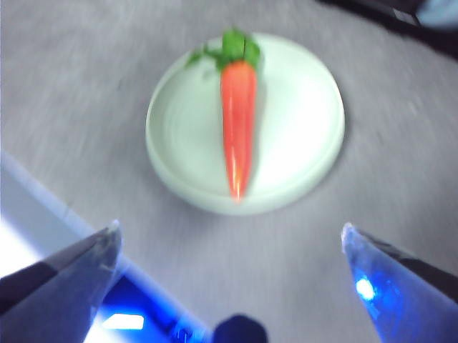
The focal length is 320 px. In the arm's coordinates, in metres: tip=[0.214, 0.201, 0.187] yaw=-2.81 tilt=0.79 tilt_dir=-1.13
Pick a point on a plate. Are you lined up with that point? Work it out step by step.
Plate: at (299, 119)
Where the gripper would land if it went straight down: (252, 276)
Error right in the image ≈ 0.051 m
Error up in the image ≈ 0.155 m
Image right, in the arm's axes = (cos(yaw), sin(yaw)) = (cos(-2.81), sin(-2.81)) = (-0.946, -0.326)
Image up, in the arm's axes = (-sin(yaw), cos(yaw)) = (0.326, -0.946)
Move = error right · image right + error up · image up = 0.051 · (-0.946, -0.326) + 0.155 · (0.326, -0.946) = (0.002, -0.163) m
Goal = tip + move = (0.214, 0.201) + (0.002, -0.163) = (0.216, 0.038) m
Length of the move = √(0.002² + (-0.163)²) = 0.163 m
Lined up (within 0.02 m)? 0.163 ≥ 0.02, so no
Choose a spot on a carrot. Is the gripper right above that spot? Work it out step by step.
Carrot: at (237, 57)
Where the gripper would land if it went straight down: (252, 276)
Error right in the image ≈ -0.011 m
Error up in the image ≈ 0.217 m
Image right, in the arm's axes = (cos(yaw), sin(yaw)) = (cos(-2.81), sin(-2.81)) = (-0.946, -0.326)
Image up, in the arm's axes = (-sin(yaw), cos(yaw)) = (0.326, -0.946)
Move = error right · image right + error up · image up = -0.011 · (-0.946, -0.326) + 0.217 · (0.326, -0.946) = (0.081, -0.202) m
Goal = tip + move = (0.214, 0.201) + (0.081, -0.202) = (0.295, -0.001) m
Length of the move = √(0.081² + (-0.202)²) = 0.218 m
Lined up (within 0.02 m)? 0.218 ≥ 0.02, so no
